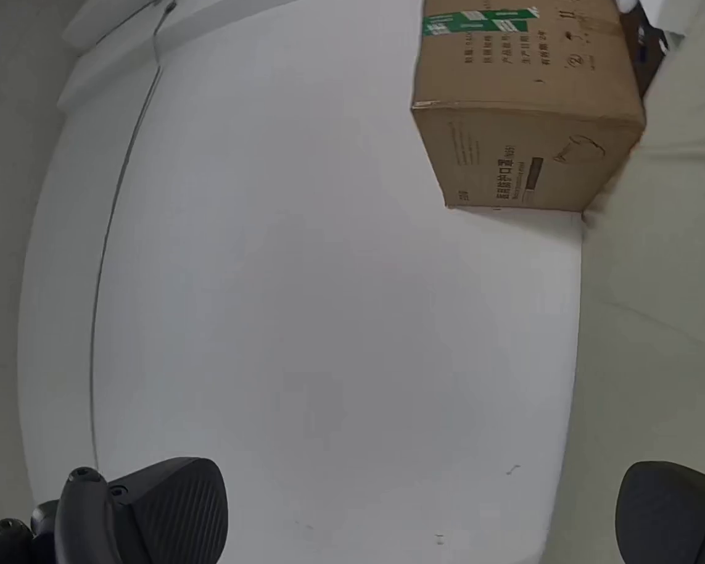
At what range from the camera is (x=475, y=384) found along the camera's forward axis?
1.103 meters

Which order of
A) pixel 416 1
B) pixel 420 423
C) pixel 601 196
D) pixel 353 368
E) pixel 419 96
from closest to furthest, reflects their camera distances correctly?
pixel 419 96
pixel 601 196
pixel 420 423
pixel 353 368
pixel 416 1

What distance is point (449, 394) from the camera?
1132mm

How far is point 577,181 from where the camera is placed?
819 millimetres

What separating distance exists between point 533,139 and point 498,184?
0.297m

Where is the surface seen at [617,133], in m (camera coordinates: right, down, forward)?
(0.537, -0.326, 0.545)

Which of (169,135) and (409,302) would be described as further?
(169,135)

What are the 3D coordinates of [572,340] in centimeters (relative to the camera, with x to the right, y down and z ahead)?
(72.4, 19.7, 99.5)

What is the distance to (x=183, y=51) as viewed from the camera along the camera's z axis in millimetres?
2201

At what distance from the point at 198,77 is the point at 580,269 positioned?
2479mm

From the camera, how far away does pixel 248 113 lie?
1708 mm

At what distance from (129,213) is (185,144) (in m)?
0.582

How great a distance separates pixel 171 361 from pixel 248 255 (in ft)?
2.309

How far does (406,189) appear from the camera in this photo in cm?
130.5

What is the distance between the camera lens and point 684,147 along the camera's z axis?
0.340 meters

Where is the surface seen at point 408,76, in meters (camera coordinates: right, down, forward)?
(0.214, -0.923, 1.391)

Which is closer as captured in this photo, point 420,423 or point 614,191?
point 614,191

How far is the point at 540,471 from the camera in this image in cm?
96.5

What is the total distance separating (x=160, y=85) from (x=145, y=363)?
6.516 ft

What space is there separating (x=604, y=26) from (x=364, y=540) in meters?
1.846

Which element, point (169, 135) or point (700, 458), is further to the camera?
point (169, 135)

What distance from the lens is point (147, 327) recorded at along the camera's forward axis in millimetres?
1755

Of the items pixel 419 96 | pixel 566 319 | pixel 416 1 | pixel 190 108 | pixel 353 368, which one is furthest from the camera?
pixel 190 108
